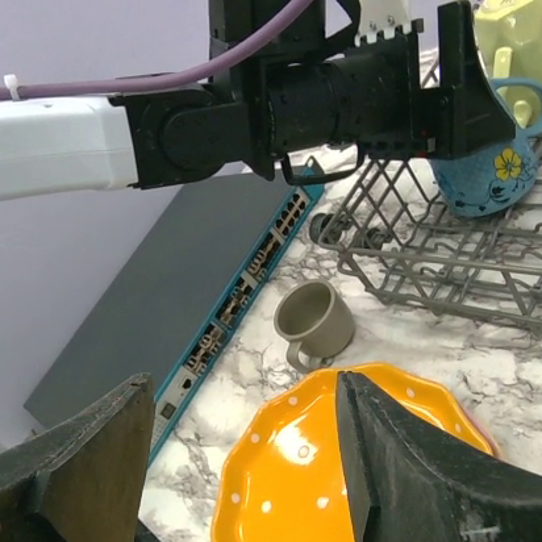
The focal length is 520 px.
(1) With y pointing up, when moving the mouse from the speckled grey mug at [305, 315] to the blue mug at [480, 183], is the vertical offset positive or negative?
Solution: positive
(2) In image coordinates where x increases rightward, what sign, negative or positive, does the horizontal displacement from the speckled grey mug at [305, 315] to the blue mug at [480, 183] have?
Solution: positive
